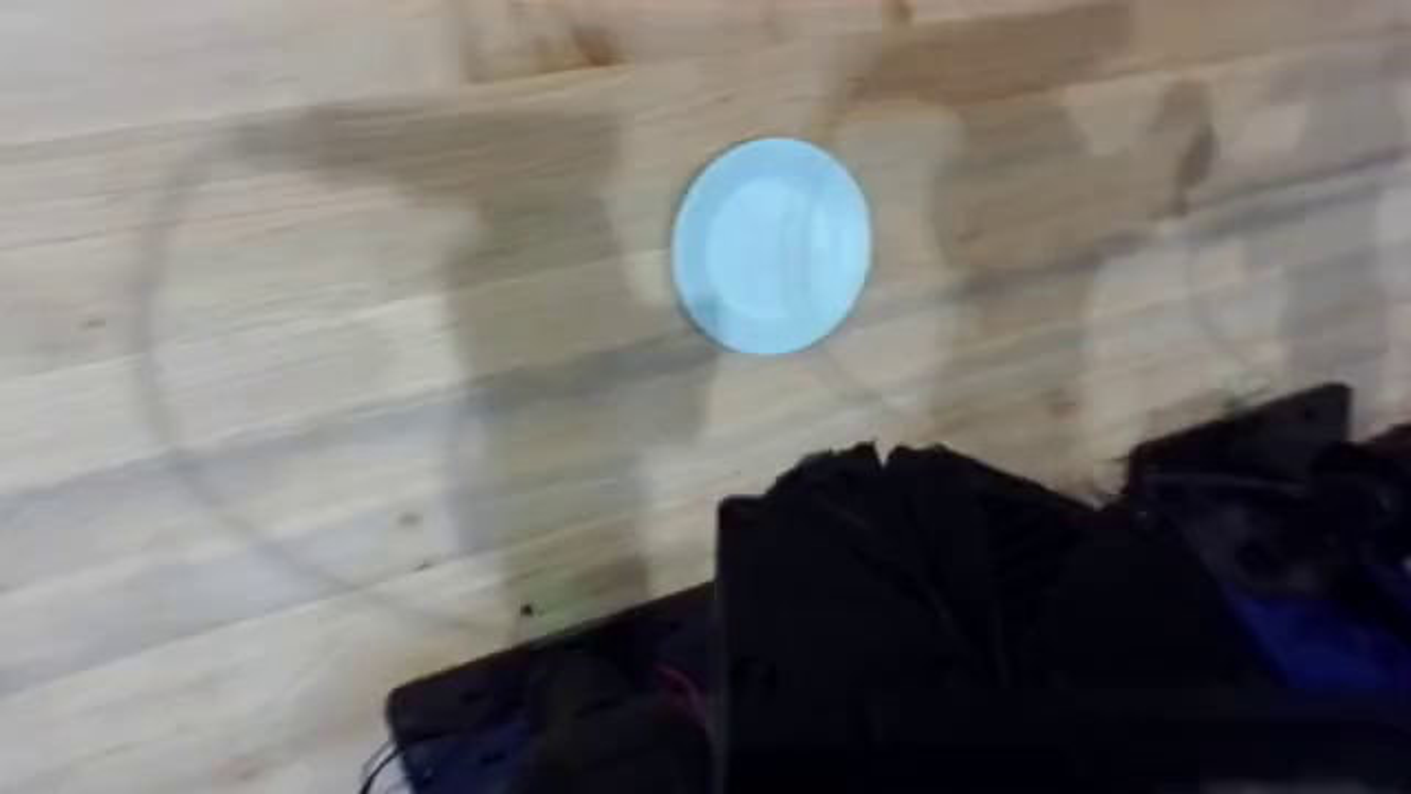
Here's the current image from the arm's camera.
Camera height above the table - 16.3 inches
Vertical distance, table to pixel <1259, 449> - 1.2 inches
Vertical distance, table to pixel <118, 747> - 0.0 inches
